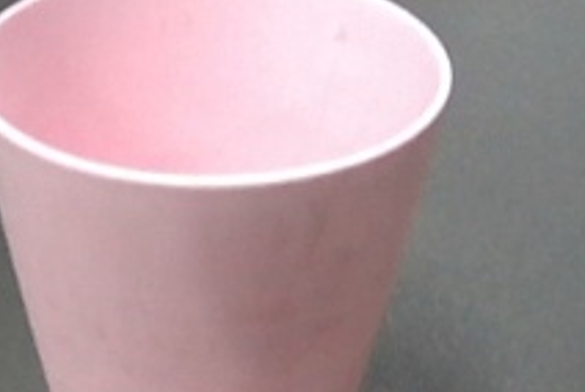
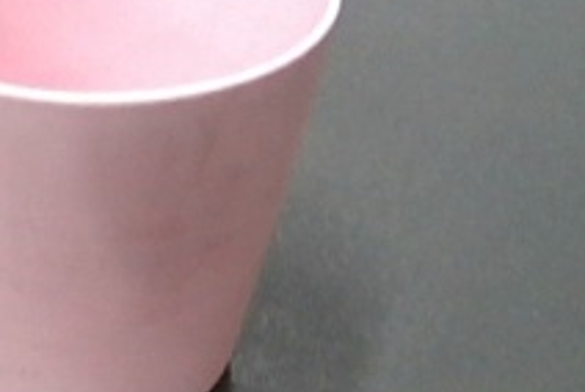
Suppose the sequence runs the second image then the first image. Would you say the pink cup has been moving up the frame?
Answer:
No
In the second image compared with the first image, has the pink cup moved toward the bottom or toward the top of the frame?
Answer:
Toward the top
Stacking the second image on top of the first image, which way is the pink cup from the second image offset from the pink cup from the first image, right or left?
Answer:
Left
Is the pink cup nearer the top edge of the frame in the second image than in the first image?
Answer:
Yes
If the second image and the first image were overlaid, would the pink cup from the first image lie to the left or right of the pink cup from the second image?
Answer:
Right
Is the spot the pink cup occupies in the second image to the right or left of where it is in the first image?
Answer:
Left
